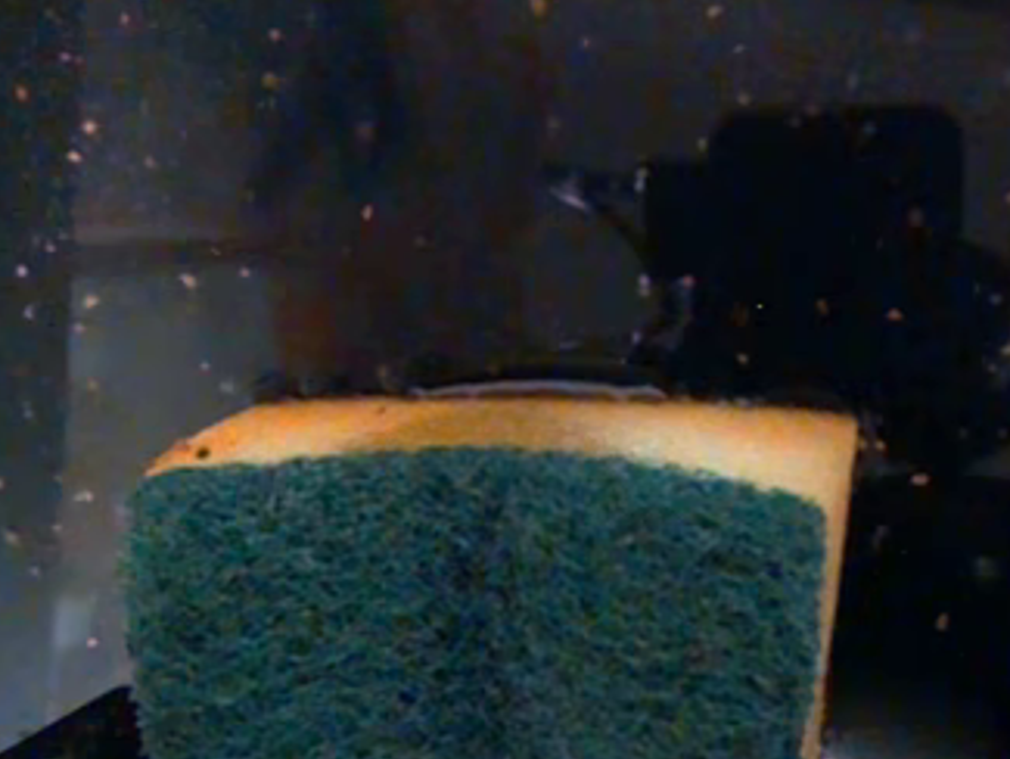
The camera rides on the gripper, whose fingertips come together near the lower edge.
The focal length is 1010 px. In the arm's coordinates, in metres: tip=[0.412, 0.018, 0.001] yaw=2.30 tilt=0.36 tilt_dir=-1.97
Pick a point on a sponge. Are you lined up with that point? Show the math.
Sponge: pixel (477, 685)
Spot straight below the gripper: (580, 748)
Error right in the picture ≈ -0.004 m
Error up in the picture ≈ 0.015 m
Picture right, in the arm's axes = (cos(yaw), sin(yaw)) = (cos(2.30), sin(2.30)) = (-0.666, 0.746)
Picture up, in the arm's axes = (-sin(yaw), cos(yaw)) = (-0.746, -0.666)
Move = error right × picture right + error up × picture up = -0.004 × (-0.666, 0.746) + 0.015 × (-0.746, -0.666) = (-0.009, -0.013) m
New position = tip + move = (0.412, 0.018) + (-0.009, -0.013) = (0.403, 0.005) m
Distance to move = √((-0.009)² + (-0.013)²) = 0.016 m
Lined up (within 0.02 m)? 0.016 < 0.02, so yes
